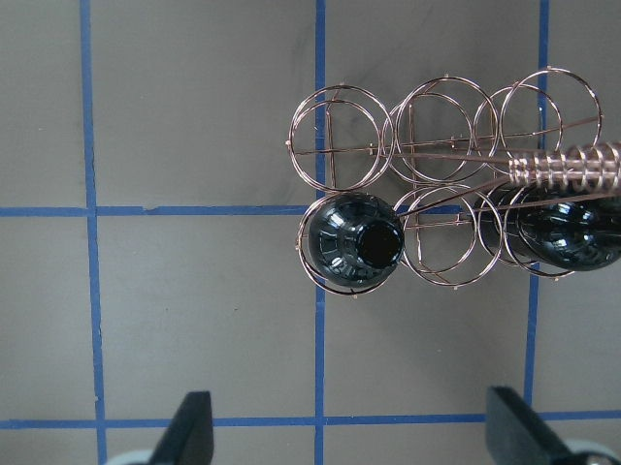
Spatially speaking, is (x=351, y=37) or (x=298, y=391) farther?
(x=298, y=391)

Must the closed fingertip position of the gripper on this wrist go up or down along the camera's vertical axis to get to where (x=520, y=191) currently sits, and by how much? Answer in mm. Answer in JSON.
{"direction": "up", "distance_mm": 93}

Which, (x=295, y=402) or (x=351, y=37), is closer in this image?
(x=351, y=37)

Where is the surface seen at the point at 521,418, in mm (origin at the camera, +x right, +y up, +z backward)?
(56, -52, -121)

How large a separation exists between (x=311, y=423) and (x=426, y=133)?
0.35 m

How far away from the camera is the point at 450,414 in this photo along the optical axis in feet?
1.68

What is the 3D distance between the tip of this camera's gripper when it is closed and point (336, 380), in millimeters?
360

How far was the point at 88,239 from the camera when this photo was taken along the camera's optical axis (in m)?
0.48

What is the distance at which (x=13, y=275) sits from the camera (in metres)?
0.48

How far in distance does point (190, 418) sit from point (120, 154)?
0.41 metres

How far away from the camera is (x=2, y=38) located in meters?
0.46

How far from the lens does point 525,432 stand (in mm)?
118

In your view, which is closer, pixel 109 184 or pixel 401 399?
pixel 109 184

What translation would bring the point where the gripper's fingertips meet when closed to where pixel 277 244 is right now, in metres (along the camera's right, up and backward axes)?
(-0.053, 0.044, -0.327)

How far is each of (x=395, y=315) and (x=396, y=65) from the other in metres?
0.27

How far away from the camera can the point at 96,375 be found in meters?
0.49

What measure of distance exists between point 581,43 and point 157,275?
1.701ft

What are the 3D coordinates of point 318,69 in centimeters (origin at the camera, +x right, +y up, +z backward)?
(0.2, 16.8, -47.0)

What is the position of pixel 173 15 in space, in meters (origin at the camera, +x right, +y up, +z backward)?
(-0.147, 0.220, -0.460)

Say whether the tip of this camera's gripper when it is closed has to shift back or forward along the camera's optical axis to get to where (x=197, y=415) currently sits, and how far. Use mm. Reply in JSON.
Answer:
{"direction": "back", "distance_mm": 31}

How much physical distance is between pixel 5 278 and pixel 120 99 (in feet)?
0.76

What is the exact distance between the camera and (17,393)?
49.3 cm

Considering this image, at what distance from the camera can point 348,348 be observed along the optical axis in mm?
499

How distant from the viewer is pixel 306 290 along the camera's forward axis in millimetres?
492

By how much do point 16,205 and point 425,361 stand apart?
0.47m
